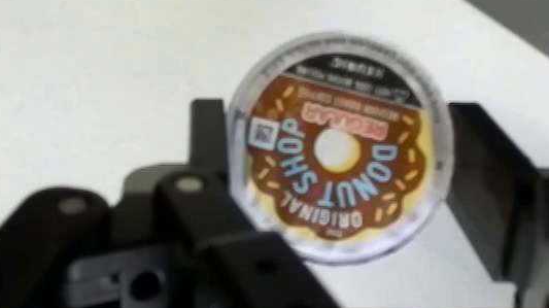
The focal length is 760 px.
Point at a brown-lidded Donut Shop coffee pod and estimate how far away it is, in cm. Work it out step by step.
Position in the image: (339, 120)
Opposite edges: (335, 33), (346, 263)
Span in pixels = sqrt((346 - 335)^2 + (263 - 33)^2) = 230 px
True span: about 4.8 cm
Distance = focal length * true span / span in pixels = 760 * 4.8 / 230 = 15.9 cm
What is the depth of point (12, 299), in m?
0.095
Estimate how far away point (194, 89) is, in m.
0.246
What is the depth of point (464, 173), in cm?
15.4
